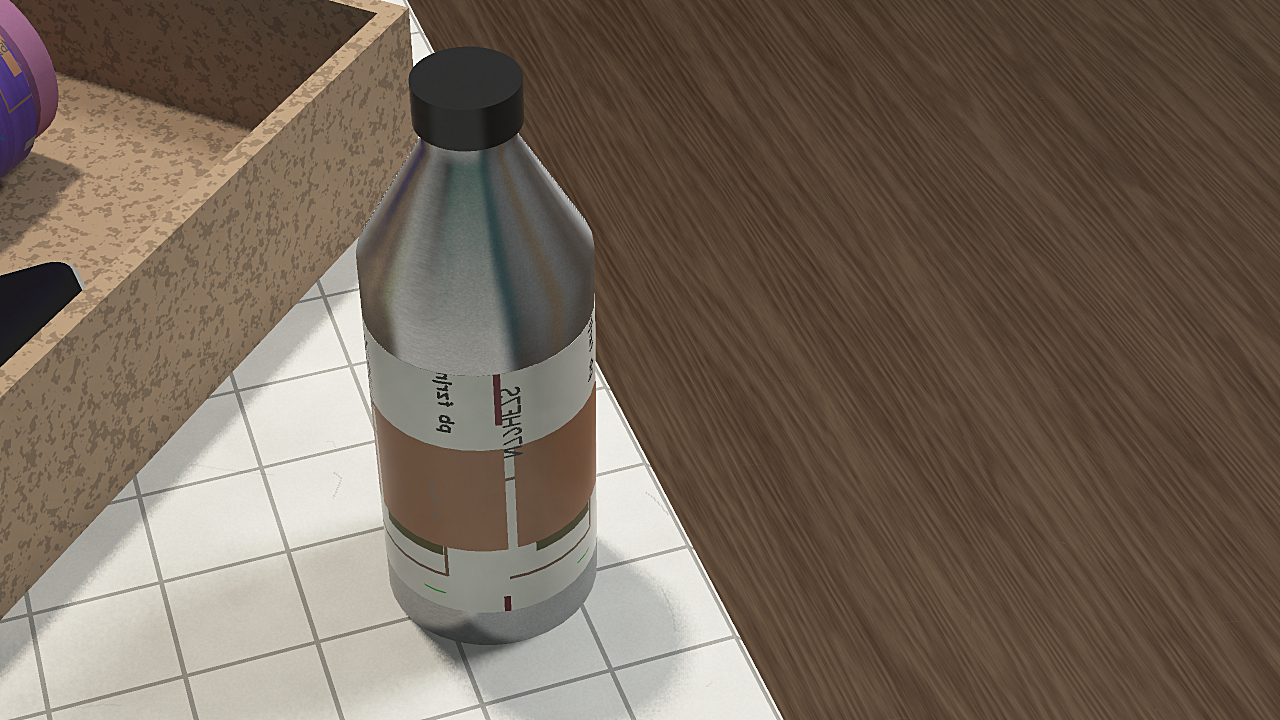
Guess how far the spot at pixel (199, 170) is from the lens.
82.4 cm

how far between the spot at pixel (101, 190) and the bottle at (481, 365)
30.5 cm

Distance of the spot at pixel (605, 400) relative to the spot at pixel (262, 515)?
12.6 cm

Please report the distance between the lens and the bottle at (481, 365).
56.8 cm

